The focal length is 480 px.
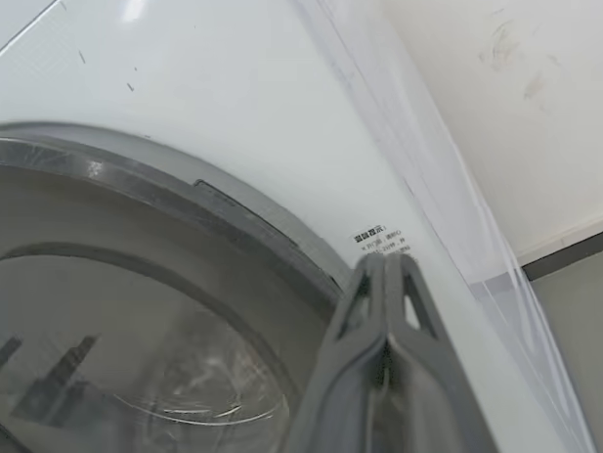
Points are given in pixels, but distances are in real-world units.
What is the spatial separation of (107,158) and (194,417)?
32.5 centimetres

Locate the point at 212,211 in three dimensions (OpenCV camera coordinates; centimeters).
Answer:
(-4.7, -0.8, 26.9)

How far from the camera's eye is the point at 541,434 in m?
0.360

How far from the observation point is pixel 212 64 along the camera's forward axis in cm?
27.9

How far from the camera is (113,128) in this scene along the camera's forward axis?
1.030ft

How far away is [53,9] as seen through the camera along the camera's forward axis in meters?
0.290

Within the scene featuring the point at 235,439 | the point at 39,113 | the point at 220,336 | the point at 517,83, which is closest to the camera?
the point at 39,113

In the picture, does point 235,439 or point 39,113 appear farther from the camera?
point 235,439

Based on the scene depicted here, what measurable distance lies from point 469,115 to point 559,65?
17.1 centimetres

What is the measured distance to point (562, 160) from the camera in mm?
839

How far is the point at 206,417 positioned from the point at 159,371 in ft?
0.243

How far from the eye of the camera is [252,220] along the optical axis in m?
0.282

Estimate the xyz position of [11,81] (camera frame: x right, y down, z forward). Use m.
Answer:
(-0.172, -0.086, 0.316)

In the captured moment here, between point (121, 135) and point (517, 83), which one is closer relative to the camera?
point (121, 135)

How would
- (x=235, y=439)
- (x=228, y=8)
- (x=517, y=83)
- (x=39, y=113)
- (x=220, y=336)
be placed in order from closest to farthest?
(x=228, y=8) < (x=39, y=113) < (x=220, y=336) < (x=235, y=439) < (x=517, y=83)

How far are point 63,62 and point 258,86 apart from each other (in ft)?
0.380

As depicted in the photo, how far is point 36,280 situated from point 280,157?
23.2 cm

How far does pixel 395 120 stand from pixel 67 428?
45.1 centimetres

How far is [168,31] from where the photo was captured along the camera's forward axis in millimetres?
277

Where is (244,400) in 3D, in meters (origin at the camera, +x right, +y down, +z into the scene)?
(-0.053, 0.166, 0.469)

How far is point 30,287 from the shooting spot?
1.339ft

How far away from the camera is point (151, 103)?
0.984 feet

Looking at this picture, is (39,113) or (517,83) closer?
(39,113)
